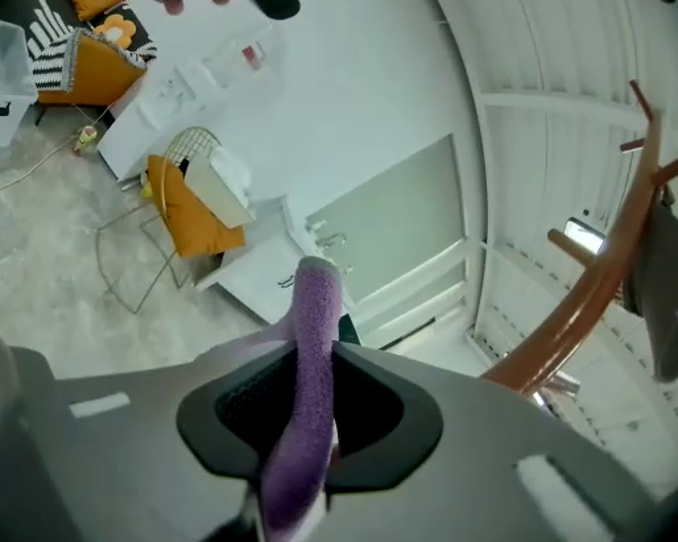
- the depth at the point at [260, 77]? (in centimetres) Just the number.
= 80.9
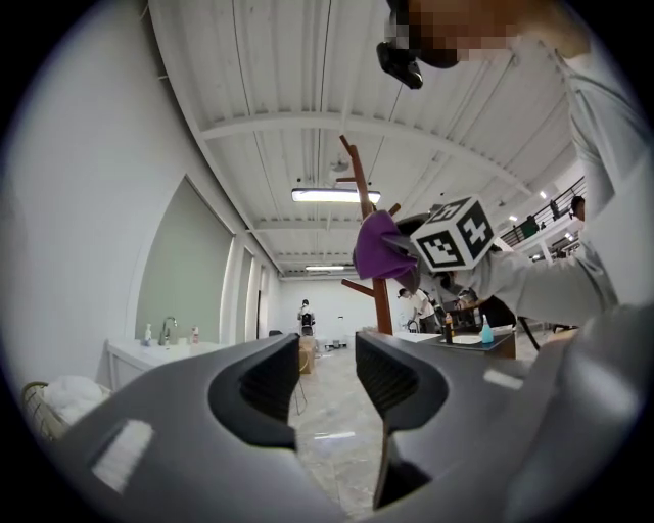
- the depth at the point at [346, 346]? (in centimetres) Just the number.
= 425.6
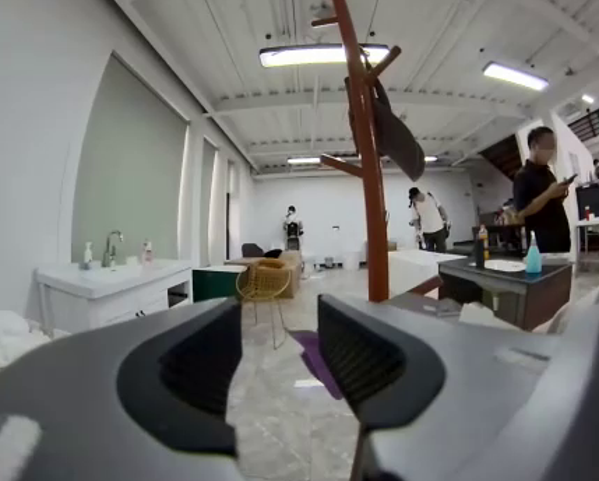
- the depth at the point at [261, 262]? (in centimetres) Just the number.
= 318.9
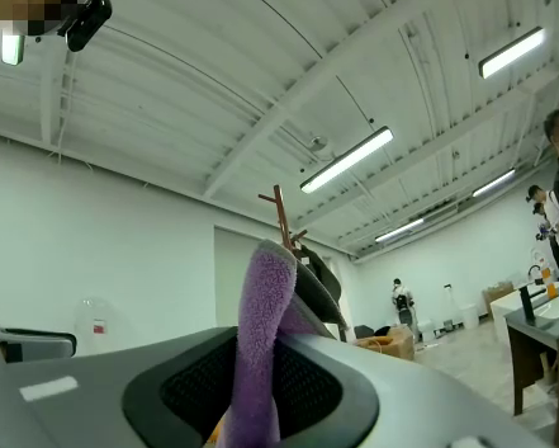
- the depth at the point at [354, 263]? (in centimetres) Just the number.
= 482.7
